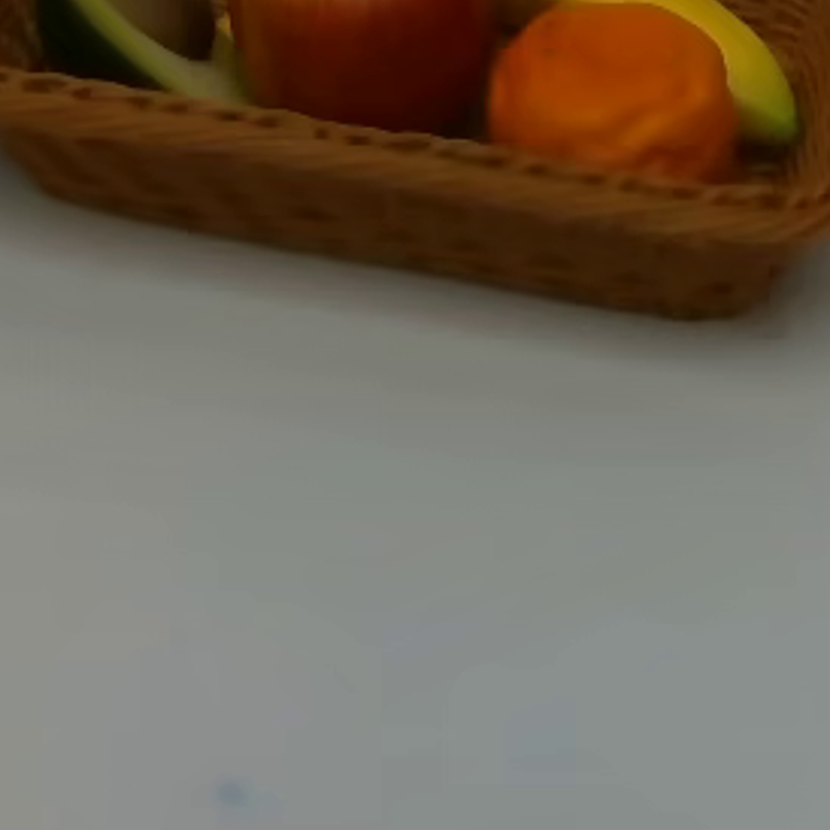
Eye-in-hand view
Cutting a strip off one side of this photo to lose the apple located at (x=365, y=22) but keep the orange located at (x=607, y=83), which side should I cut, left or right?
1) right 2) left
2
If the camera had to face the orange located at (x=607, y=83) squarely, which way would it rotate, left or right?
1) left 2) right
2
